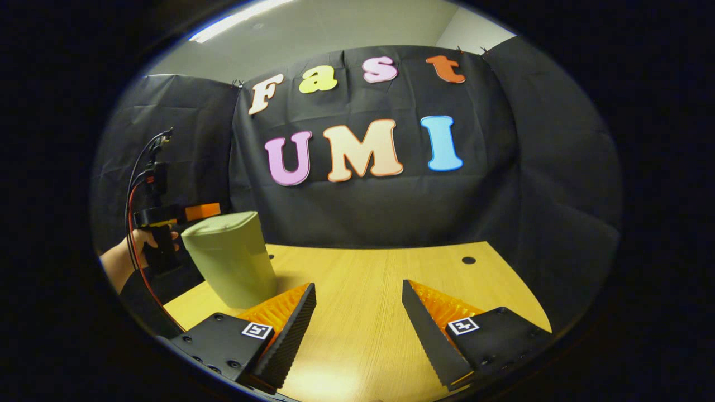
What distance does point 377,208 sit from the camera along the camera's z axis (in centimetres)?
84.3

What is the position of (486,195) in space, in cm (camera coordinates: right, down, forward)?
(63.4, -12.6, 68.7)

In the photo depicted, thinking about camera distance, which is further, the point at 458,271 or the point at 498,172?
the point at 498,172

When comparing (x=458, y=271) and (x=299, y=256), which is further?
(x=299, y=256)

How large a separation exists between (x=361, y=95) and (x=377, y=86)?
10.9 cm

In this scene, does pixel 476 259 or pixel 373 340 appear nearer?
pixel 373 340

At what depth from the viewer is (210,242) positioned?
0.318 m

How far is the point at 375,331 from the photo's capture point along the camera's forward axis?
34.4 cm

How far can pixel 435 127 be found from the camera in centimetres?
67.8

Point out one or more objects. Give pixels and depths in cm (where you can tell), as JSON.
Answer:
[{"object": "red cable", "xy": [144, 278]}, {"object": "wooden table", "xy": [385, 285], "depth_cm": 53.3}, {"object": "pale green desktop bin", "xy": [230, 266], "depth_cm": 35.9}]

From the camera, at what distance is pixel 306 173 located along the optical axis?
893 millimetres

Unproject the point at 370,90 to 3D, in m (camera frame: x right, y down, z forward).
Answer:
(0.098, -0.744, 0.720)

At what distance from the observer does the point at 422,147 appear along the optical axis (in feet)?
2.363

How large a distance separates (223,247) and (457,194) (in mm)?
880

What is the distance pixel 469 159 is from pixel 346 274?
2.498 ft

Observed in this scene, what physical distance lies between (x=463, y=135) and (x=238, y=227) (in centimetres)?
93.6

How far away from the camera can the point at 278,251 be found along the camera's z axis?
89.0 centimetres

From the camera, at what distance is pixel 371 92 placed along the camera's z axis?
2.373 ft
